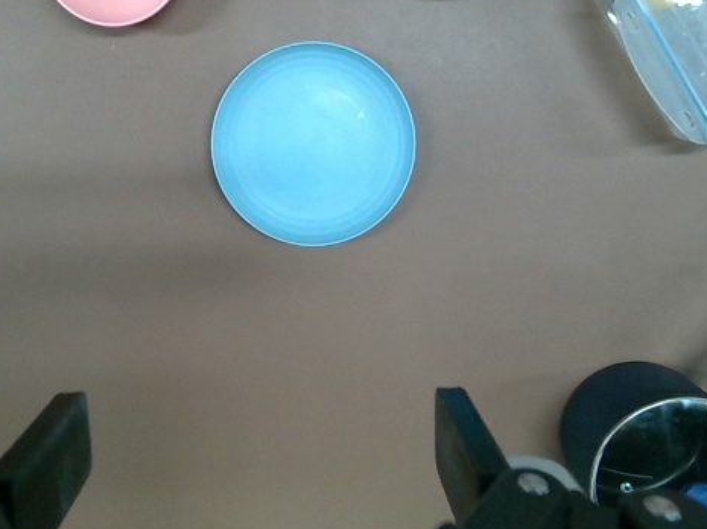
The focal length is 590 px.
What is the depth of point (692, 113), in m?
0.523
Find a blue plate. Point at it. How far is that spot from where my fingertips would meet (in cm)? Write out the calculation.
Where the fingertips would meet: at (264, 397), depth ≈ 16.4 cm
Blue plate: at (315, 145), depth ≈ 59.4 cm
Ahead = object depth - fingertip depth = 59.4 - 16.4 = 43.0 cm
Right of the fingertips ≈ 2.3 cm
Down from the fingertips ≈ -9.8 cm
Distance = √(ahead² + right² + down²) = √(43.0² + 2.3² + (-9.8)²) = 44.2 cm
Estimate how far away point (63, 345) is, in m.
0.633
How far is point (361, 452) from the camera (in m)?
0.646
